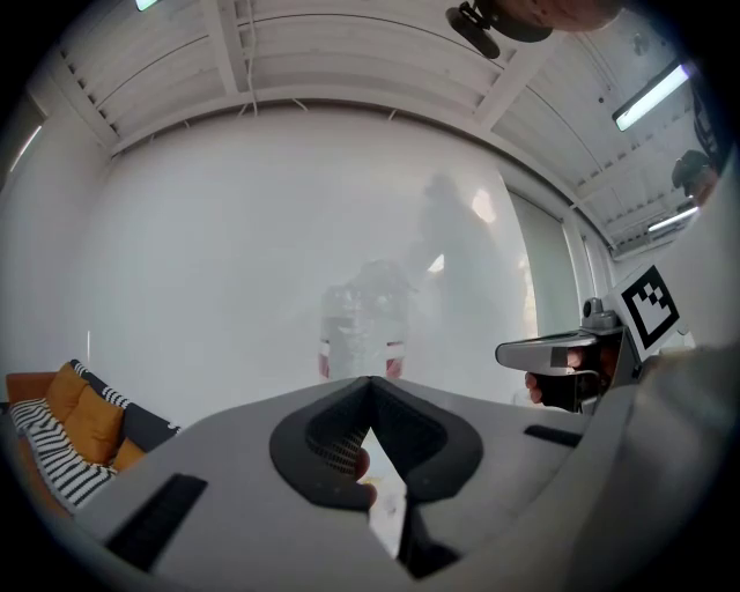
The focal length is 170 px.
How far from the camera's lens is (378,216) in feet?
2.501

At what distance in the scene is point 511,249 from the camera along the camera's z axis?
899 mm

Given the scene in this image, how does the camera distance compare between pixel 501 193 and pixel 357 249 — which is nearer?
pixel 357 249

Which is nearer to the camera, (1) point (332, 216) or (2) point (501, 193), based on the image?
(1) point (332, 216)

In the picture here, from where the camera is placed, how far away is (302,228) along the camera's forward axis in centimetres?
69.0

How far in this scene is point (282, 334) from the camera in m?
0.603

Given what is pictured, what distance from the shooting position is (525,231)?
1.191 metres

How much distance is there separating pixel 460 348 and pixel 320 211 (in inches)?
34.82

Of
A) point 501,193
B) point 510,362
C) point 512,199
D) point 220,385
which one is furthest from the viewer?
point 512,199

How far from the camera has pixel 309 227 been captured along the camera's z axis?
0.697 metres

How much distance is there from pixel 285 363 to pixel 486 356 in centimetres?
90.2

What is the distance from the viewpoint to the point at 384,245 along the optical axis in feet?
2.423

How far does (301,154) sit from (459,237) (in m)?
0.969

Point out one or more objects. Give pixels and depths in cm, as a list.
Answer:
- bottle (363, 328): 41.5 cm

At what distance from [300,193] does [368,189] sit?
0.330 meters

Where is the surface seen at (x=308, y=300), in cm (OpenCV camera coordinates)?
(-22.8, 2.6, 64.2)

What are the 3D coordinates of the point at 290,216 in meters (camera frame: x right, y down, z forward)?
(-0.339, -0.336, 0.691)

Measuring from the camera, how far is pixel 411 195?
2.695ft
